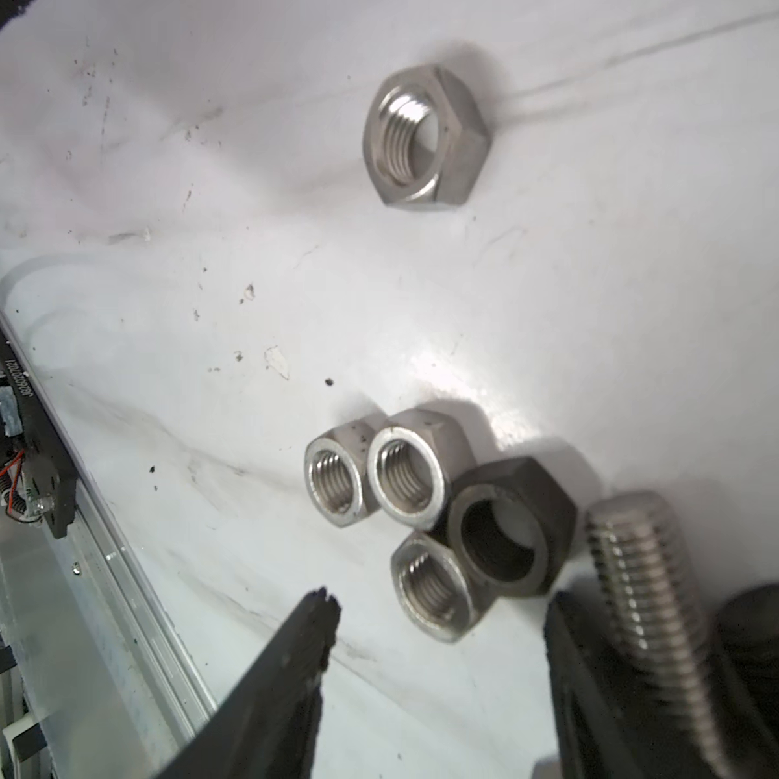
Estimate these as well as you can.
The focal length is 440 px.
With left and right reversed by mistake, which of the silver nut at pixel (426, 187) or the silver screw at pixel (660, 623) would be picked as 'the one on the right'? the silver nut
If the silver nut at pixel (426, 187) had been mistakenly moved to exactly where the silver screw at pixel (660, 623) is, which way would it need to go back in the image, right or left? left
